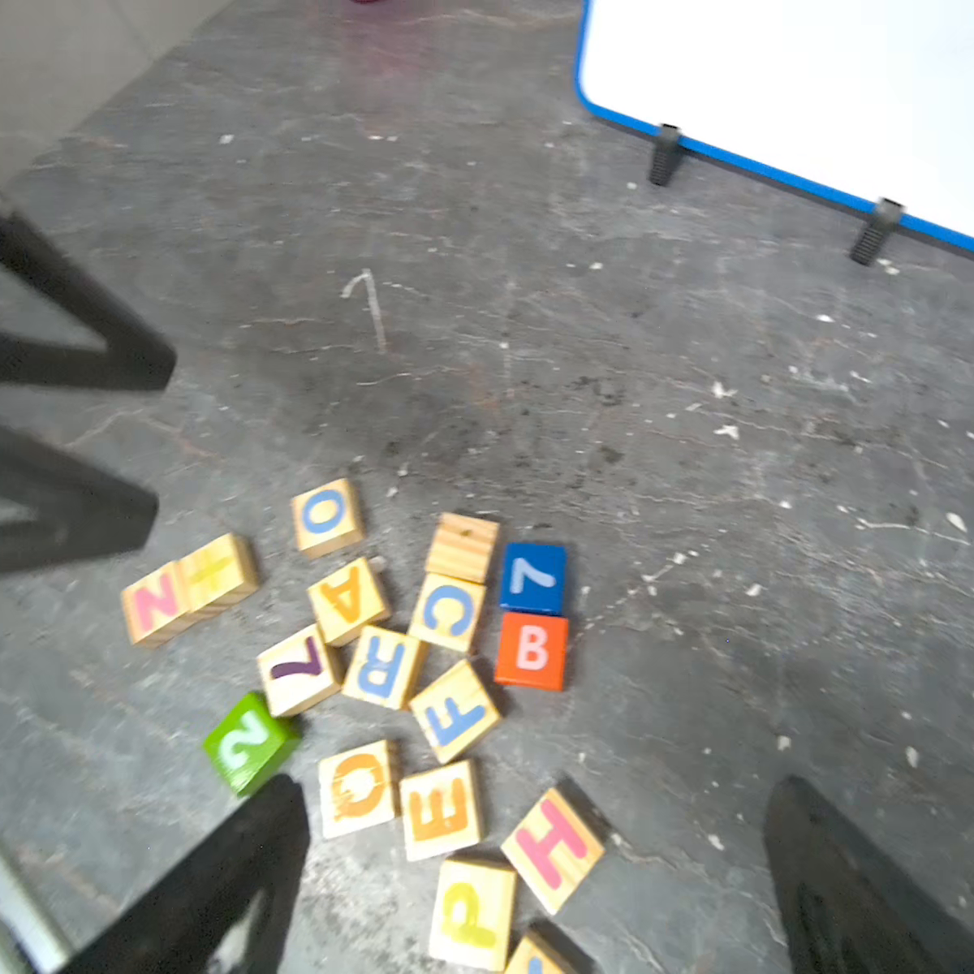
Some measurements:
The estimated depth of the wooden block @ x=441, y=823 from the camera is 0.22 m.
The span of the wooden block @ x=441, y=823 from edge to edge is 0.03 m.
